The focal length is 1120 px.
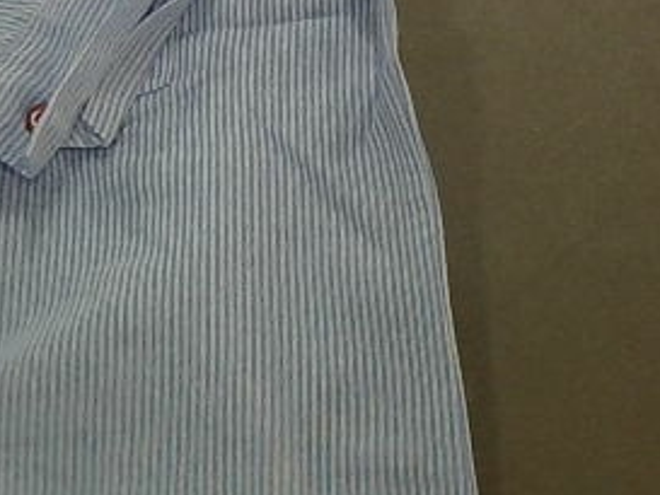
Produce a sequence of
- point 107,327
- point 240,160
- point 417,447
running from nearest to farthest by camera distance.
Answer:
point 417,447
point 107,327
point 240,160

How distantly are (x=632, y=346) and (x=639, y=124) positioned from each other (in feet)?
0.23

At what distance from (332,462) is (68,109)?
0.447 ft

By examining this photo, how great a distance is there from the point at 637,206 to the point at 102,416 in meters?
0.16

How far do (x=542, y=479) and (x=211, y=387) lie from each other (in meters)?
0.09

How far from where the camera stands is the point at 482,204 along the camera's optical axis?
0.33 m

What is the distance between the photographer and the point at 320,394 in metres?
0.31

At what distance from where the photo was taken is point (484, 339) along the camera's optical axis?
1.015 feet

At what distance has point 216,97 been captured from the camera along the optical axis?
0.35 metres

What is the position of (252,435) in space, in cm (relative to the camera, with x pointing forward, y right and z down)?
(30.1, -2.1, 5.1)

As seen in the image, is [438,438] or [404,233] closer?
[438,438]

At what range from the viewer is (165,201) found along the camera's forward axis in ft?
1.11

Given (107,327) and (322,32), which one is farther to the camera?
(322,32)

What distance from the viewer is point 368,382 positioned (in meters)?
0.30

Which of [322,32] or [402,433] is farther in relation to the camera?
[322,32]

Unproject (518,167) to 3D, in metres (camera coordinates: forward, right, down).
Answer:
(0.332, 0.056, -0.024)

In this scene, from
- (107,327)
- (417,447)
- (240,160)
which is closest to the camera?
(417,447)

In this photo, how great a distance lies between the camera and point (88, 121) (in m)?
0.35

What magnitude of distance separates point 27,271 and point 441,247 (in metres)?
0.12

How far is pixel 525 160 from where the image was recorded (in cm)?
33.2

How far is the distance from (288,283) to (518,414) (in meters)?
0.07

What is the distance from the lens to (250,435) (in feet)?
0.99

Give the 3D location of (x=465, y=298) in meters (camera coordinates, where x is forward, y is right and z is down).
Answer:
(0.316, 0.038, 0.014)
